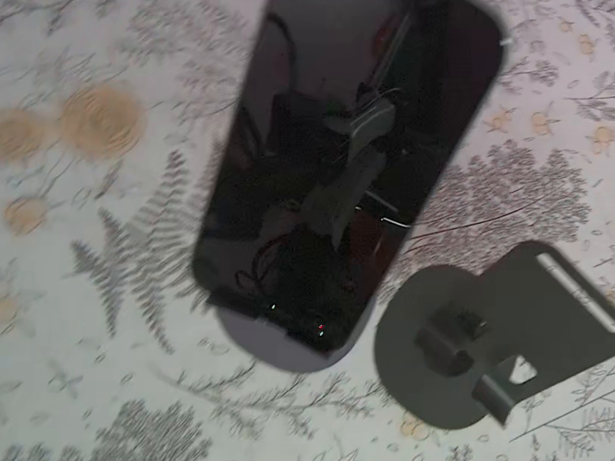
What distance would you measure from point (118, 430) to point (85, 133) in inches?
5.62

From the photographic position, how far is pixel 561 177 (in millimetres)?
303

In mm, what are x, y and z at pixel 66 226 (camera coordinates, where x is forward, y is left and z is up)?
(298, 115, 2)

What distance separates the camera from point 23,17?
317 mm

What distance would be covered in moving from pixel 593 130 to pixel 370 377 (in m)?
0.21

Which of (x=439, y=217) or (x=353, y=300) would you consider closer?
(x=353, y=300)

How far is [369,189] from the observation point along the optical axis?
0.577ft

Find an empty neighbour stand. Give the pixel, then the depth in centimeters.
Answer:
[500, 329], 20.6 centimeters

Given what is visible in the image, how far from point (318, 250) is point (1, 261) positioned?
0.581 feet

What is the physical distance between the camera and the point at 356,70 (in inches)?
6.19

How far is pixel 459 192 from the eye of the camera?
0.30 metres

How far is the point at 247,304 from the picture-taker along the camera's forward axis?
0.732 ft

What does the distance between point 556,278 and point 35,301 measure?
0.25 m

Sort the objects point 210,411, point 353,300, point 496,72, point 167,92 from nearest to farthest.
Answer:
point 496,72 → point 353,300 → point 210,411 → point 167,92

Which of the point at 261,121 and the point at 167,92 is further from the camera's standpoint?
the point at 167,92

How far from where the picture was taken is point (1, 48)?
31.4 centimetres

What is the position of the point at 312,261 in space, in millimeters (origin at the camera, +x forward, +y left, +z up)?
(200, -4, -11)

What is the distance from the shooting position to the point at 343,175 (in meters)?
0.18
